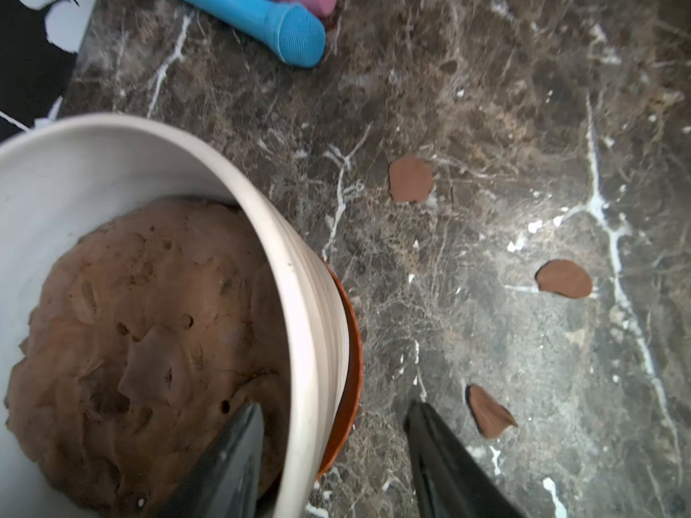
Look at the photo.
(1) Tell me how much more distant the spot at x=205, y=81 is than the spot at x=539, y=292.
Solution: 7.8 centimeters
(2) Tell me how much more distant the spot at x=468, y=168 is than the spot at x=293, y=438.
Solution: 19.0 centimeters
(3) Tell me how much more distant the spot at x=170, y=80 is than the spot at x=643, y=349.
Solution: 10.0 centimeters
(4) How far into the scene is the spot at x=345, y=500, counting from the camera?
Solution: 23.9 centimeters
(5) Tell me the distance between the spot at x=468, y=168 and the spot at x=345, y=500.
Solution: 28.7 centimeters
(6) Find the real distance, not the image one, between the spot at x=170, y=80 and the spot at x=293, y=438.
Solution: 40.2 centimeters
